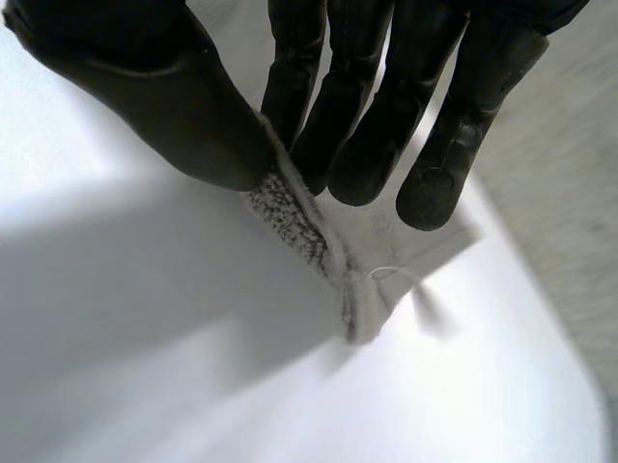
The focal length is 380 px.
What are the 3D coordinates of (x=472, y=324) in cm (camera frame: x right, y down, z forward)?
(17.3, 10.0, 39.1)

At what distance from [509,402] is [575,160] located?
0.34 metres

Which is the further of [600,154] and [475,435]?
[600,154]

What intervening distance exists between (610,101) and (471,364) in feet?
1.25

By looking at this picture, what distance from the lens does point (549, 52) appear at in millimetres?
496

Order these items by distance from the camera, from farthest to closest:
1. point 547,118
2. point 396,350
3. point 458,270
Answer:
point 547,118, point 458,270, point 396,350

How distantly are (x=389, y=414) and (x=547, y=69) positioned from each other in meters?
0.49

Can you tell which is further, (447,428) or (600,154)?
(600,154)

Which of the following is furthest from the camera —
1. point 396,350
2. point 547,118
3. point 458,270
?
point 547,118

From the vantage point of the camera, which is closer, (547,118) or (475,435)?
(475,435)

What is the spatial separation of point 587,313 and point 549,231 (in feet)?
0.43

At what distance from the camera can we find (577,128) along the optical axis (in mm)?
497

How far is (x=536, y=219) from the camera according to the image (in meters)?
0.55

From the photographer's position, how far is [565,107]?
500 millimetres

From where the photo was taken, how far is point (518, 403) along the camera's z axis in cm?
38.7

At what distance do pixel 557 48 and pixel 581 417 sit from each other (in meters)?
0.48

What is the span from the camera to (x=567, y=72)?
491 millimetres

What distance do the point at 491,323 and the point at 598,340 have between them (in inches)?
9.91

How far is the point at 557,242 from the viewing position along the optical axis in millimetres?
543

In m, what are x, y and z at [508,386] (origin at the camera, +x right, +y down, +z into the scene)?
(0.209, 0.163, 0.388)

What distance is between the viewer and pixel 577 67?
0.48 meters

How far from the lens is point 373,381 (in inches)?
10.68

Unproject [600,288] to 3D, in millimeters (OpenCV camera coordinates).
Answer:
(411, 85, 525)
